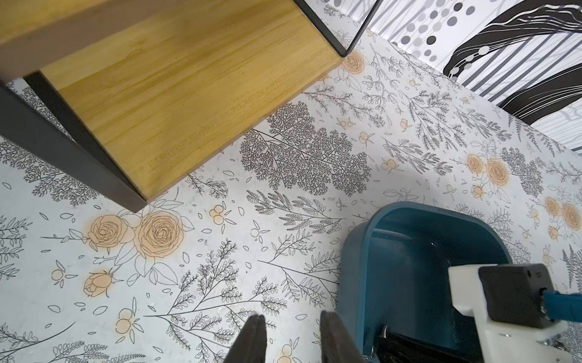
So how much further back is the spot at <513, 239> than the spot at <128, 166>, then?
about 11.2 centimetres
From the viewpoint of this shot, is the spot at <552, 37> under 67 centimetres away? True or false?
true
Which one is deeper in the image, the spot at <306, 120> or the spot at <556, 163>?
the spot at <556, 163>
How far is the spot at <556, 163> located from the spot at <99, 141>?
about 61.3 centimetres
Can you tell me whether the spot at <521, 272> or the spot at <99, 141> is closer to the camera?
the spot at <521, 272>
